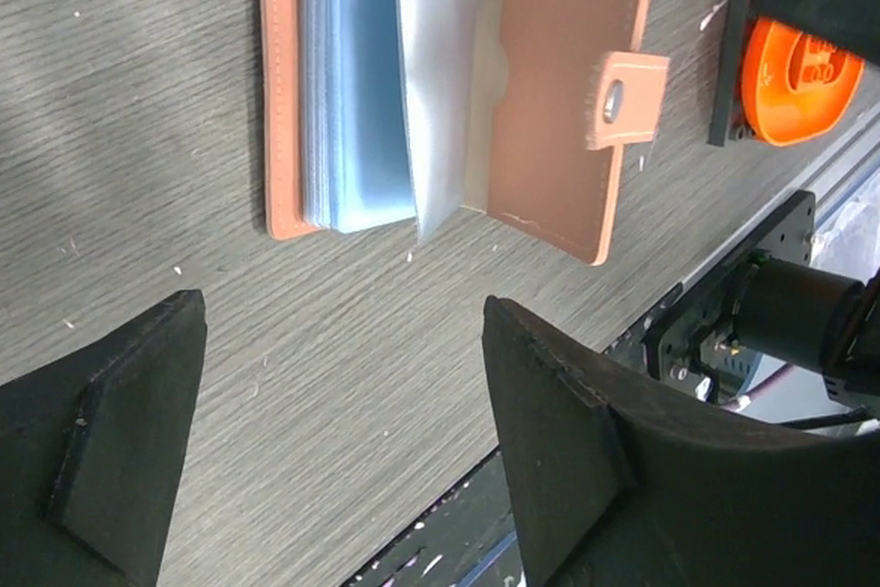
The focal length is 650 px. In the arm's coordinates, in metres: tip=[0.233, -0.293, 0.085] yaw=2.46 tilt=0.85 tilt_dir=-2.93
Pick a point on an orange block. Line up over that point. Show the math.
Orange block: at (801, 77)
Spot straight below the gripper: (209, 241)
Error right in the picture: about 0.339 m
Error up in the picture: about 0.047 m
Picture right, in the arm's axes = (cos(yaw), sin(yaw)) = (cos(2.46), sin(2.46)) = (-0.777, 0.630)
Picture up, in the arm's axes = (-sin(yaw), cos(yaw)) = (-0.630, -0.777)
Move = error right * picture right + error up * picture up = 0.339 * (-0.777, 0.630) + 0.047 * (-0.630, -0.777) = (-0.293, 0.177) m
Goal = tip + move = (0.233, -0.293) + (-0.293, 0.177) = (-0.060, -0.116) m
Distance to move = sqrt((-0.293)^2 + 0.177^2) = 0.342 m
Lined up before moving (within 0.02 m)? 0.342 >= 0.02, so no
